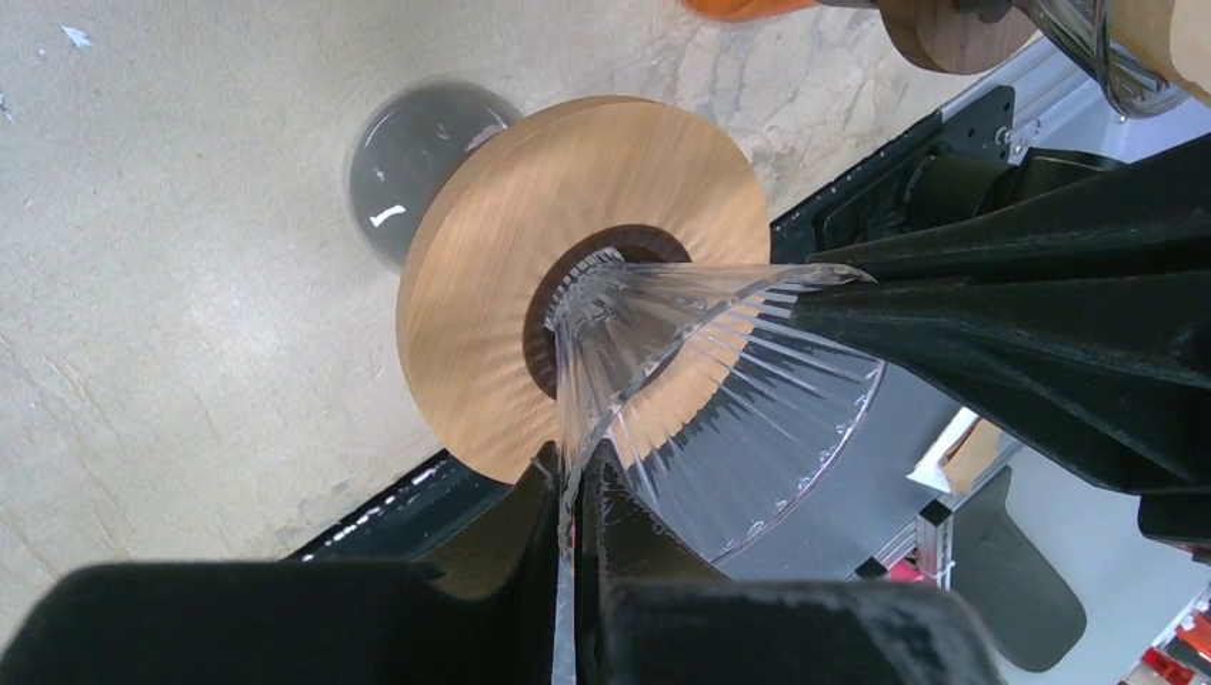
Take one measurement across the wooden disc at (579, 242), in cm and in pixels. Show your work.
Real size ≈ 10.6 cm
Edges: (410, 389), (714, 126)
Apparent size = sqrt((714 - 410)^2 + (389 - 126)^2) = 402 px
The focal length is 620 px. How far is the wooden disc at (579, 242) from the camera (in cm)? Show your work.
Depth = focal length * real size / apparent size = 620 * 10.6 / 402 = 16.3 cm
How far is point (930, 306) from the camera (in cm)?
11.7
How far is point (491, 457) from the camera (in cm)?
17.8
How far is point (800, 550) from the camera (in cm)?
62.7
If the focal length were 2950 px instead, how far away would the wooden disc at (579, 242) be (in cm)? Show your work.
Depth = focal length * real size / apparent size = 2950 * 10.6 / 402 = 77.8 cm
